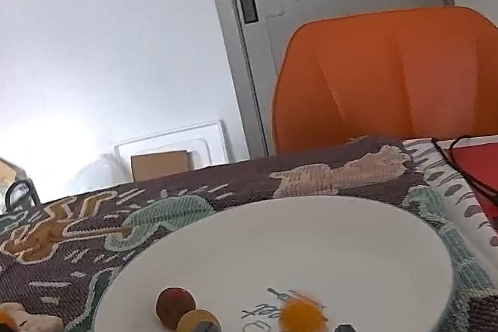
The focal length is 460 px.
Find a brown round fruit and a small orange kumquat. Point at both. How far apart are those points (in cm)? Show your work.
Brown round fruit: pixel (174, 304), depth ≈ 26.9 cm
Small orange kumquat: pixel (300, 315), depth ≈ 24.8 cm
Difference in the image plane ≈ 7.5 cm
Depth difference = 26.9 - 24.8 = 2.1 cm
Total distance = sqrt(difference in the image plane^2 + depth difference^2) = sqrt(7.5^2 + 2.1^2) = 7.8 cm
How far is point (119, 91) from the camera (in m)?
1.69
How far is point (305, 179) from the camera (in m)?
0.46
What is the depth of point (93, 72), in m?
1.66
